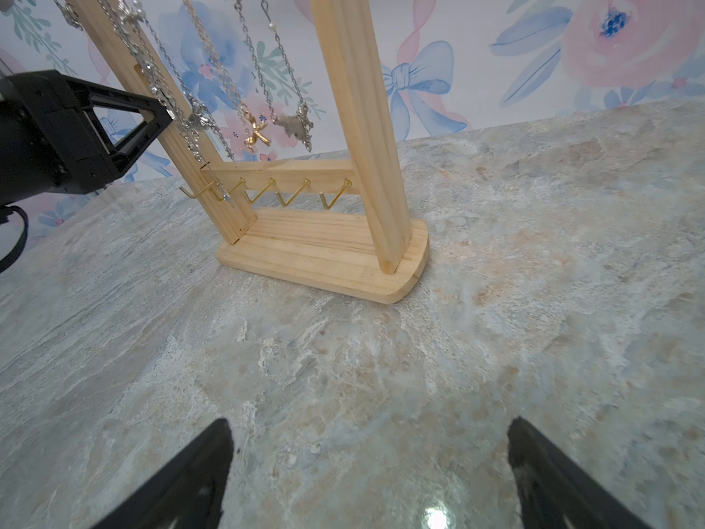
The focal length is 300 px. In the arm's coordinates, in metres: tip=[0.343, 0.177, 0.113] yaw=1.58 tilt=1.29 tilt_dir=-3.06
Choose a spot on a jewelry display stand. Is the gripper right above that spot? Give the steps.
Jewelry display stand: pixel (327, 250)
Where the gripper would land: (418, 507)
Error right in the image: about -0.071 m
Error up in the image: about 0.194 m
Image right, in the arm's axes = (cos(yaw), sin(yaw)) = (cos(1.58), sin(1.58)) = (-0.009, 1.000)
Image up, in the arm's axes = (-sin(yaw), cos(yaw)) = (-1.000, -0.009)
Move = error right * image right + error up * image up = -0.071 * (-0.009, 1.000) + 0.194 * (-1.000, -0.009) = (-0.193, -0.073) m
Target = tip + move = (0.343, 0.177) + (-0.193, -0.073) = (0.150, 0.104) m
Distance to move = sqrt((-0.193)^2 + (-0.073)^2) = 0.206 m
Lined up (within 0.02 m)? 0.206 >= 0.02, so no
